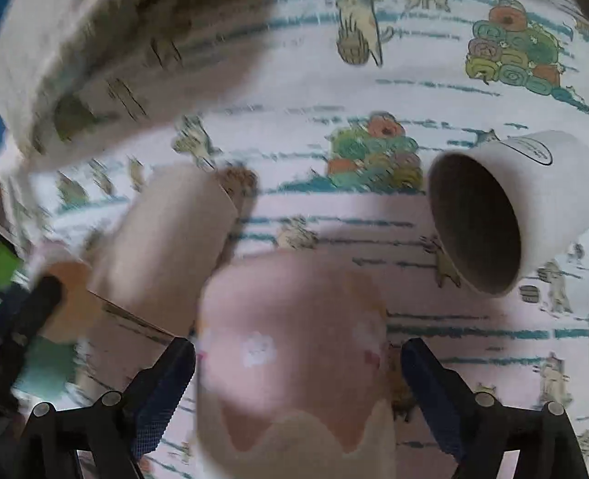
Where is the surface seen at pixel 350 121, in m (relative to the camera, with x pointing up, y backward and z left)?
(0.085, -0.187, -0.039)

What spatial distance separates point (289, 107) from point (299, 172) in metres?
0.055

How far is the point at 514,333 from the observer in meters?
0.124

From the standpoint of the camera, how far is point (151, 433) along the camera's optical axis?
0.063 meters

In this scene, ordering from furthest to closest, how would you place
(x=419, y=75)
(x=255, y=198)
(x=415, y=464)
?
(x=255, y=198) → (x=419, y=75) → (x=415, y=464)

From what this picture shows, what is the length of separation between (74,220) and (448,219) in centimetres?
46.5

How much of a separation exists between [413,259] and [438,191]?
4.7 centimetres

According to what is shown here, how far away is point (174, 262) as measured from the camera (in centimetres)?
15.0

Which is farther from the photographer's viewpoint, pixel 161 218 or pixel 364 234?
pixel 364 234

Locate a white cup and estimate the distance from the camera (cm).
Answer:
(514, 210), 8.9 cm

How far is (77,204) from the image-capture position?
32.0cm

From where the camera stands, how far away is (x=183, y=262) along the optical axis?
15.6cm

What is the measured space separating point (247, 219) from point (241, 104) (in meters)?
0.091

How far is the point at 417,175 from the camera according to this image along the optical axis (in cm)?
19.7

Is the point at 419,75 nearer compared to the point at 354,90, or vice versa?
the point at 419,75

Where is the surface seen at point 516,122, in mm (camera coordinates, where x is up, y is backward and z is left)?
(86, -139, -153)

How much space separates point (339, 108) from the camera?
0.591 ft

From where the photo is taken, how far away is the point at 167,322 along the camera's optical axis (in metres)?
0.142
